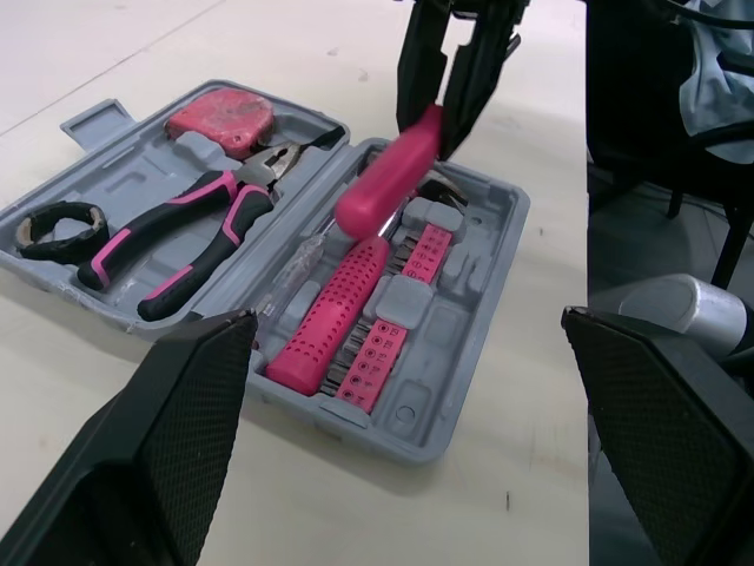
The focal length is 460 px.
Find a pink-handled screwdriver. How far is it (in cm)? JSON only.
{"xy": [389, 189], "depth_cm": 19.1}
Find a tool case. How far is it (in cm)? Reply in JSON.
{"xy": [460, 389], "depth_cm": 19.7}
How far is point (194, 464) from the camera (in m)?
0.07
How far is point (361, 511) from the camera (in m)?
0.17
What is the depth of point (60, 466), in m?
0.06
